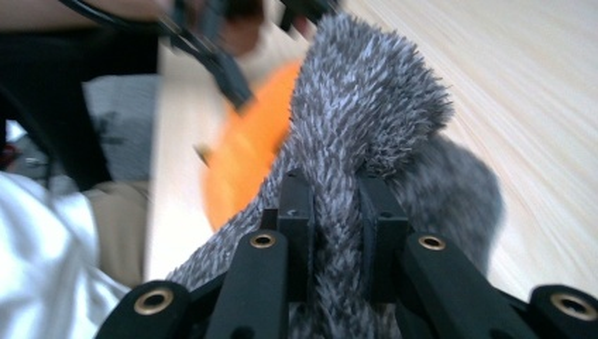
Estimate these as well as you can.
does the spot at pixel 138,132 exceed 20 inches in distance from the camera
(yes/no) Yes.
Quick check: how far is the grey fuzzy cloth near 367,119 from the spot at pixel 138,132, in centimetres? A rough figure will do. 141
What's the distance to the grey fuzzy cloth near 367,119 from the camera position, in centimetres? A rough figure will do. 9
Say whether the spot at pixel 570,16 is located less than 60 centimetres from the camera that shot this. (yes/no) Yes.
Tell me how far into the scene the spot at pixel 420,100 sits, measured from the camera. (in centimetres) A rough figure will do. 10
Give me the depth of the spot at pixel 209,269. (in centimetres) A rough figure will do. 9
